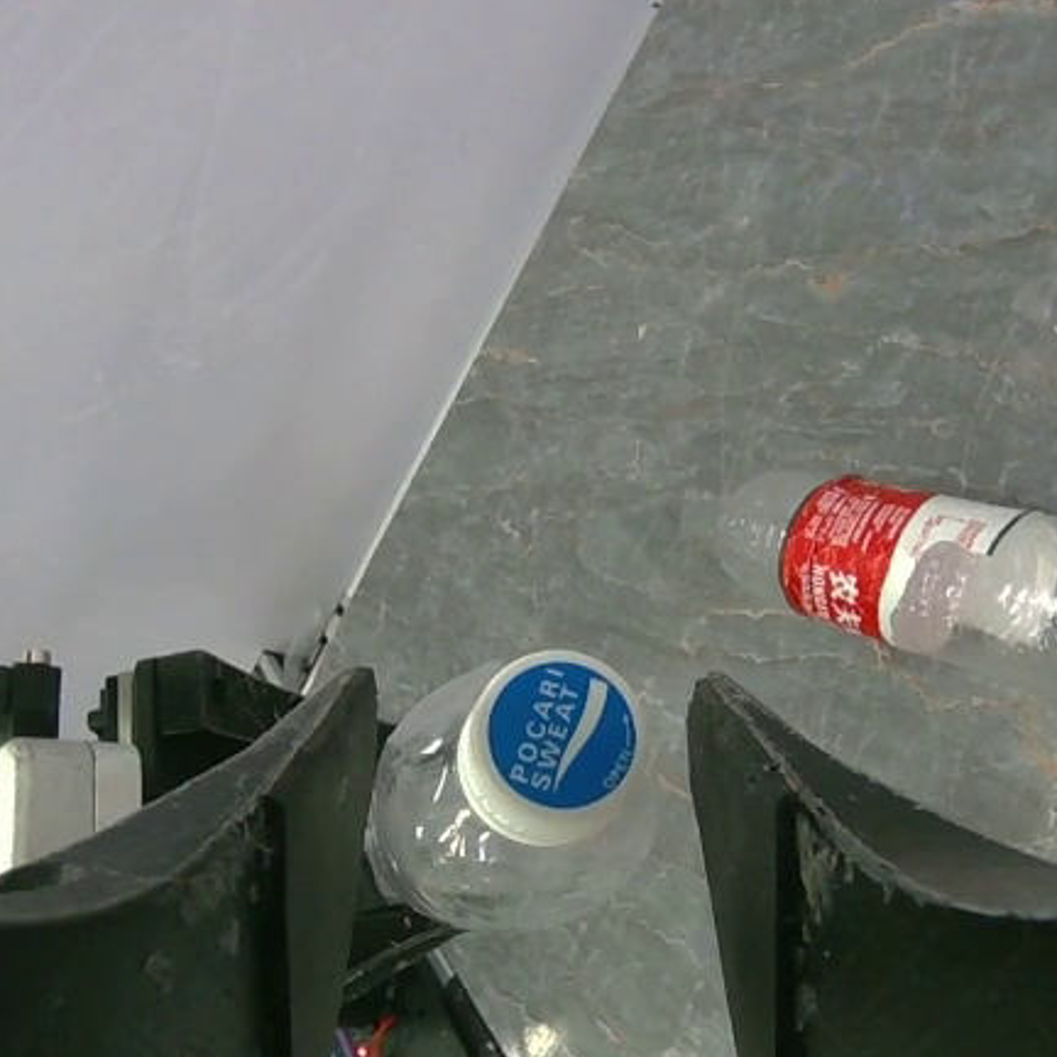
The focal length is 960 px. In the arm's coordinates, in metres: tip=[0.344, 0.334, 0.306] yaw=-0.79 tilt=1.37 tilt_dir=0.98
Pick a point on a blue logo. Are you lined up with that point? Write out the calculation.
Blue logo: at (561, 725)
Spot straight below the gripper: (586, 709)
Error right in the picture ~ -0.004 m
Error up in the picture ~ -0.002 m
Picture right, in the arm's axes = (cos(yaw), sin(yaw)) = (cos(-0.79), sin(-0.79)) = (0.704, -0.710)
Picture up, in the arm's axes = (-sin(yaw), cos(yaw)) = (0.710, 0.704)
Move = error right * picture right + error up * picture up = -0.004 * (0.704, -0.710) + (-0.002) * (0.710, 0.704) = (-0.004, 0.001) m
Target = tip + move = (0.344, 0.334) + (-0.004, 0.001) = (0.340, 0.335) m
Distance to move = sqrt((-0.004)**2 + 0.001**2) = 0.004 m
Lined up (within 0.02 m)? 0.004 < 0.02, so yes
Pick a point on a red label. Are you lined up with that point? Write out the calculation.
Red label: at (845, 534)
Spot straight below the gripper: (586, 709)
Error right in the picture ~ -0.049 m (measured parallel to the ground, though from here the point appears right of the landing spot)
Error up in the picture ~ 0.121 m
Picture right, in the arm's axes = (cos(yaw), sin(yaw)) = (cos(-0.79), sin(-0.79)) = (0.704, -0.710)
Picture up, in the arm's axes = (-sin(yaw), cos(yaw)) = (0.710, 0.704)
Move = error right * picture right + error up * picture up = -0.049 * (0.704, -0.710) + 0.121 * (0.710, 0.704) = (0.051, 0.120) m
Target = tip + move = (0.344, 0.334) + (0.051, 0.120) = (0.395, 0.454) m
Distance to move = sqrt(0.051**2 + 0.120**2) = 0.130 m
Lined up (within 0.02 m)? 0.130 >= 0.02, so no
